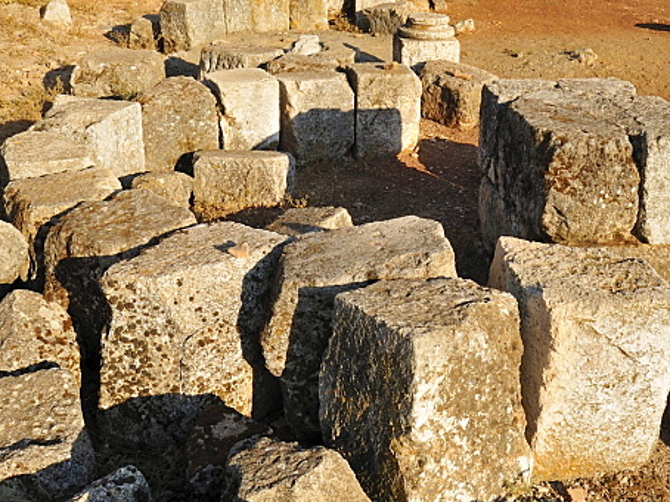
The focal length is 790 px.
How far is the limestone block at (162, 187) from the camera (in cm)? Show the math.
Endpoints: (133, 175), (192, 197)
Actual size ≈ 38.3 cm
Size in pixels = sqrt((192 - 133)^2 + (197 - 175)^2) = 63 px
Depth = focal length * actual size / size in pixels = 790 * 38.3 / 63 = 480.3 cm
